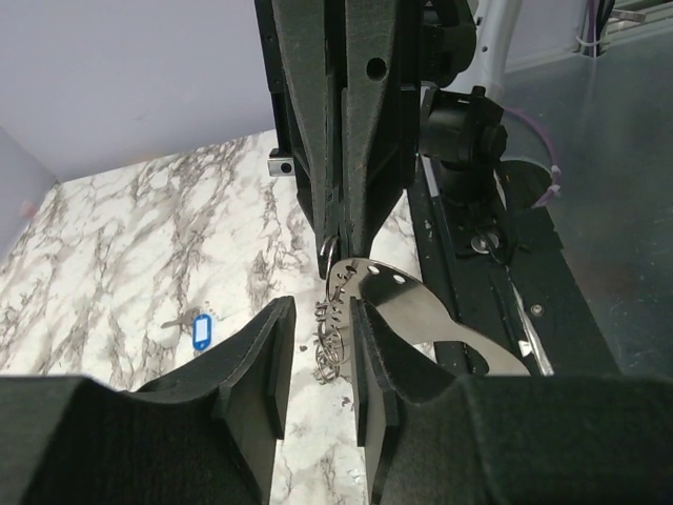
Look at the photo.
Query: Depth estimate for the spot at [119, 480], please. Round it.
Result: Seen from the camera, the spot at [119, 480] lies at a depth of 0.04 m.
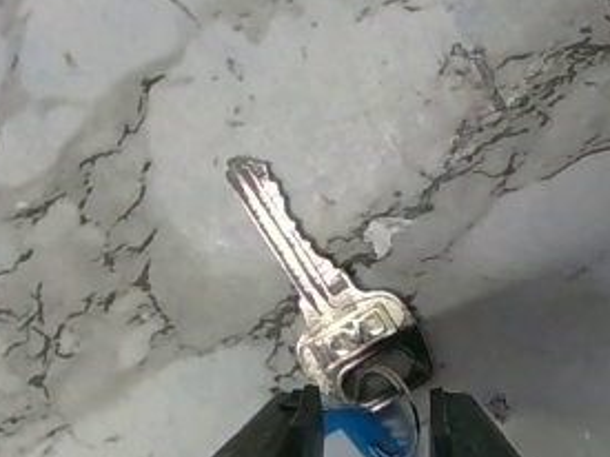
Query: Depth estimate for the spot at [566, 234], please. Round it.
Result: Seen from the camera, the spot at [566, 234] lies at a depth of 0.14 m.
